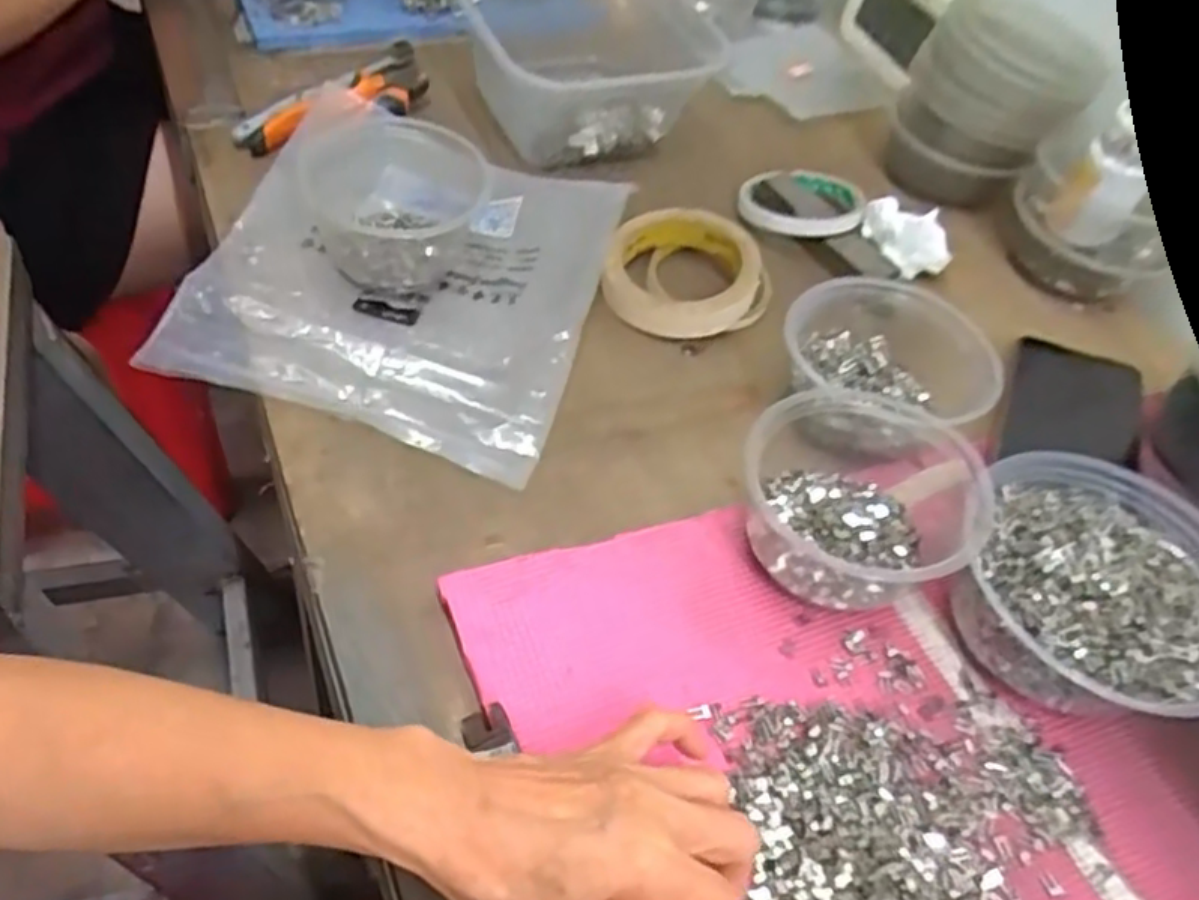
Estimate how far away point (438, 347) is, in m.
0.552
